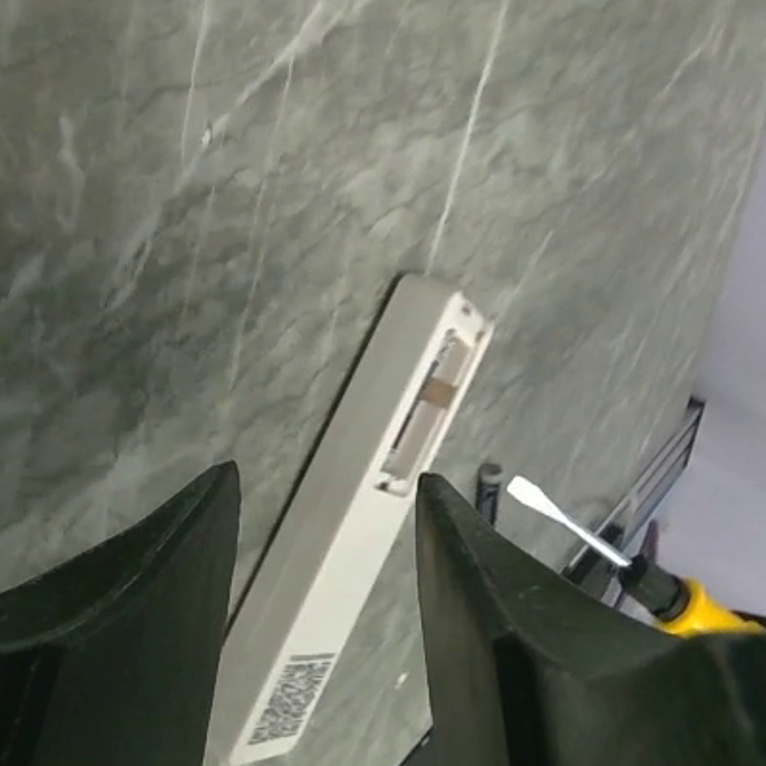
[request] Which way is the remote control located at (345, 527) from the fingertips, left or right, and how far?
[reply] 0.2 cm to the right
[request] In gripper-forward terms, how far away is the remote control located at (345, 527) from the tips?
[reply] roughly 2.4 cm
